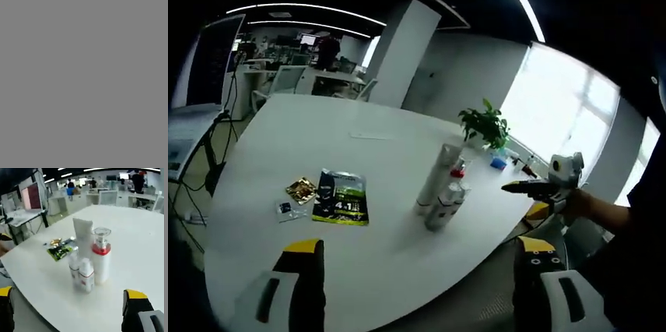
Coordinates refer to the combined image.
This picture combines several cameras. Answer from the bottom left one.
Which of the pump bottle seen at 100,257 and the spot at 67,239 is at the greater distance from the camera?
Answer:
spot at 67,239
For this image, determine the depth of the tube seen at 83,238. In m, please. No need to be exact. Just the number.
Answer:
0.24
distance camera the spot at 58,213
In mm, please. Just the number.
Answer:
3790
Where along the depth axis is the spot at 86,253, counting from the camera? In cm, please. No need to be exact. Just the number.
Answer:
26
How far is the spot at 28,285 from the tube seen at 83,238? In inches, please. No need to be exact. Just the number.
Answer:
10
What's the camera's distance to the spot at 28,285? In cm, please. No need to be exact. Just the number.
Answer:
30
